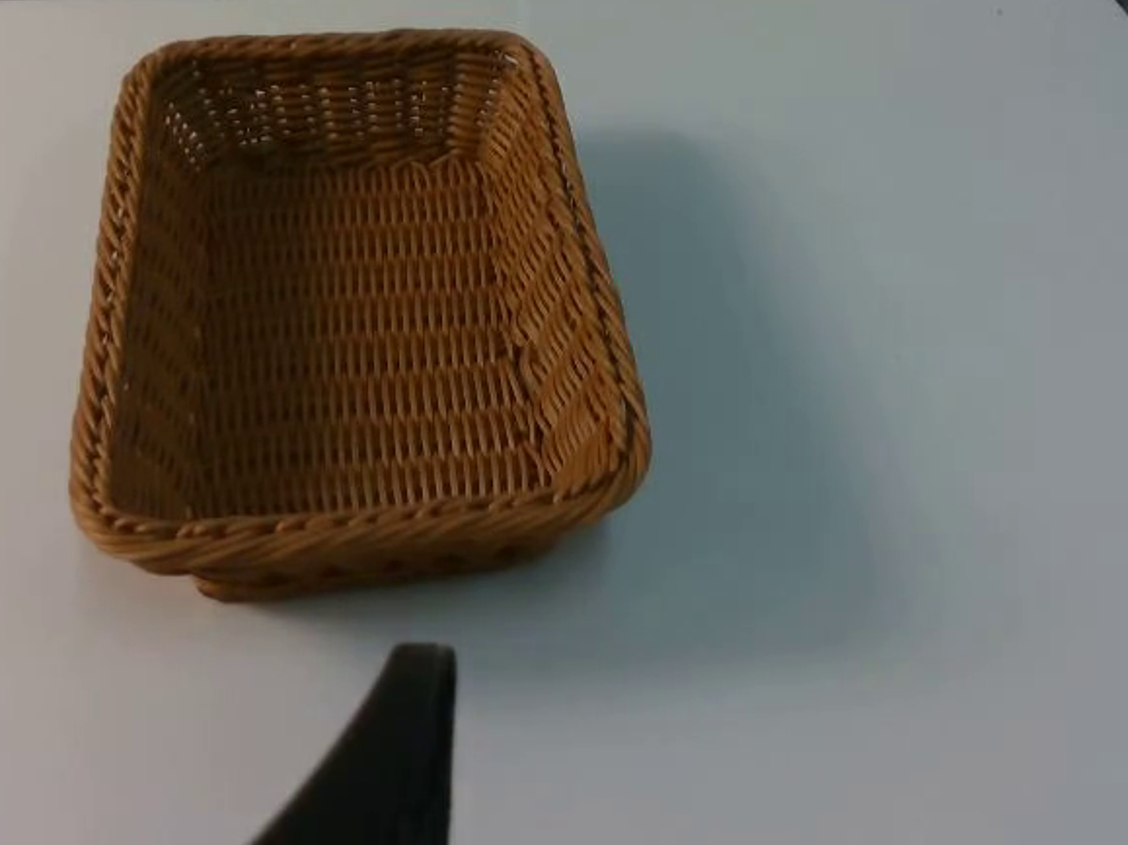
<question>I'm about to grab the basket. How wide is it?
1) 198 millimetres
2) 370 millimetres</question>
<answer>1</answer>
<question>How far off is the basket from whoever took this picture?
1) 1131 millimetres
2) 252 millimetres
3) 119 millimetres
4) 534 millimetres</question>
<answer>4</answer>
